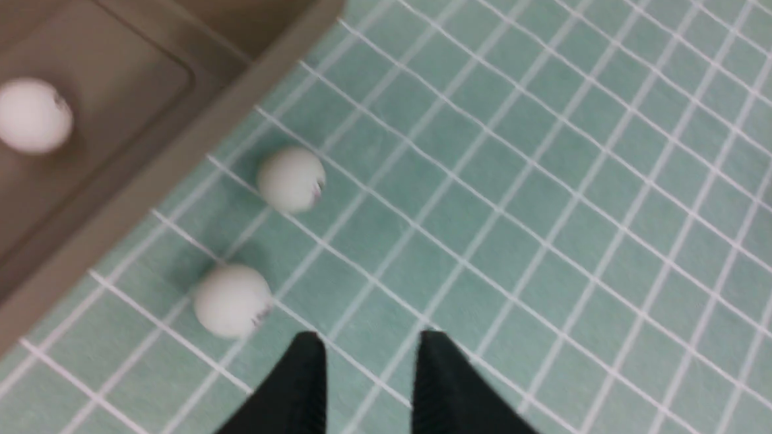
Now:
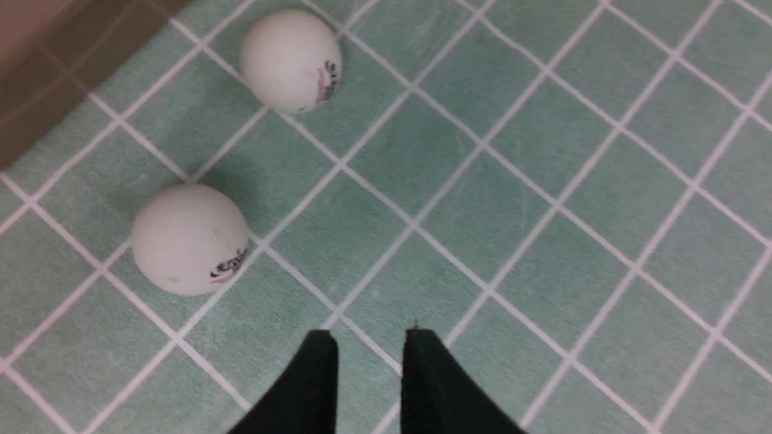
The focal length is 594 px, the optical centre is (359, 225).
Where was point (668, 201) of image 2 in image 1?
[533, 257]
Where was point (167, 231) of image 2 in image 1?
[223, 293]
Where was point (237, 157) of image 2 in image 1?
[253, 243]
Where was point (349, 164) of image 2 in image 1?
[329, 243]
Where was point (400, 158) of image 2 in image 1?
[361, 237]
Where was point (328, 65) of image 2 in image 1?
[319, 182]
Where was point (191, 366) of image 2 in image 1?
[231, 386]
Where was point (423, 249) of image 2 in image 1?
[381, 296]
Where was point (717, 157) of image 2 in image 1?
[562, 228]
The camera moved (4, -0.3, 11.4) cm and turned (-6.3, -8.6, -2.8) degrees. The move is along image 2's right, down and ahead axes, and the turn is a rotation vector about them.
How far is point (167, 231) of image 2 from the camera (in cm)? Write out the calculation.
Same point in image 1: (223, 293)
Lens distortion: small
Without the rotation = (223, 293) rotated by (6.3, 8.6, 2.8) degrees = (313, 222)
Disparity in x = 313 - 167 = 146 px
Pixels from centre = 313 - 359 = -46 px
Depth = (focal length * move right - pixels from centre * move ahead) / disparity = (594 * 4 - (-46) * 11.4) / 146 = (2376 - (-524.4)) / 146 = 2900.4 / 146 = 19.9 cm
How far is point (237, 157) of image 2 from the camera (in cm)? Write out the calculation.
Same point in image 1: (253, 243)
Lens distortion: small
Without the rotation = (253, 243) rotated by (6.3, 8.6, 2.8) degrees = (344, 175)
Disparity in x = 344 - 237 = 107 px
Pixels from centre = 344 - 359 = -15 px
Depth = (focal length * move right - pixels from centre * move ahead) / disparity = (594 * 4 - (-15) * 11.4) / 107 = (2376 - (-171)) / 107 = 2547 / 107 = 23.8 cm
